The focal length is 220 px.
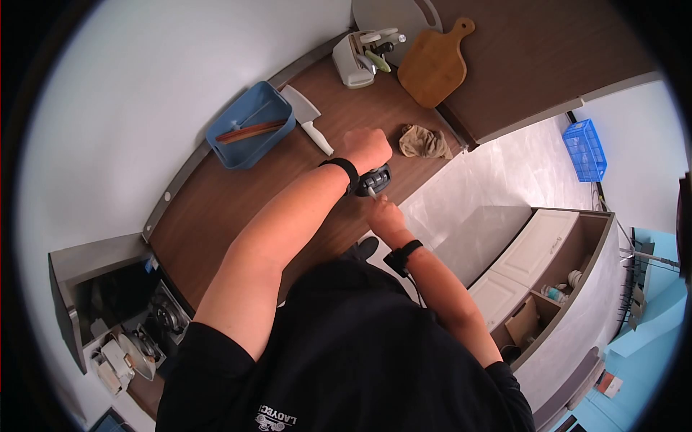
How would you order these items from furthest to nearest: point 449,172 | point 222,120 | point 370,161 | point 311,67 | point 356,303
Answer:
1. point 449,172
2. point 311,67
3. point 222,120
4. point 370,161
5. point 356,303

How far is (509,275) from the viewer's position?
1131 millimetres

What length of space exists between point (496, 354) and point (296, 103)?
774 millimetres

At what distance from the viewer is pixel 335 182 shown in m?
0.327

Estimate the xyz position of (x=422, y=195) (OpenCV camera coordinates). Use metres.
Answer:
(0.437, -0.214, 1.392)

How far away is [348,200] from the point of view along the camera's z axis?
601 mm

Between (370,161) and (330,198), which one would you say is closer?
(330,198)

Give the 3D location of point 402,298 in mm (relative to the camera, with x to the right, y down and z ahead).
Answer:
(82, 121, 363)

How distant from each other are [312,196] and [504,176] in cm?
171.4

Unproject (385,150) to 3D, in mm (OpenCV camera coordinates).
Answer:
(60, -153, 414)

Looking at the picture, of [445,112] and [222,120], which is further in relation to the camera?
[445,112]

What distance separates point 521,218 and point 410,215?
1.026 metres

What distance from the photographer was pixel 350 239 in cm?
63.9

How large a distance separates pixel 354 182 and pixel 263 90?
1.508 ft

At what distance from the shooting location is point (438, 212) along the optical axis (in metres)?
1.429

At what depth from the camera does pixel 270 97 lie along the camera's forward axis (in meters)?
0.567

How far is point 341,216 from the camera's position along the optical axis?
599mm

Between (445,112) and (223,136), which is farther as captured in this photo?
(445,112)

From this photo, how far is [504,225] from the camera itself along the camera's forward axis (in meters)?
1.443

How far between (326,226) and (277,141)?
278 millimetres

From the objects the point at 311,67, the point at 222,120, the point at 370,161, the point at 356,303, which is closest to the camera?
the point at 356,303

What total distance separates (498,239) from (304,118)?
5.121ft

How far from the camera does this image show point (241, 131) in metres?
0.558
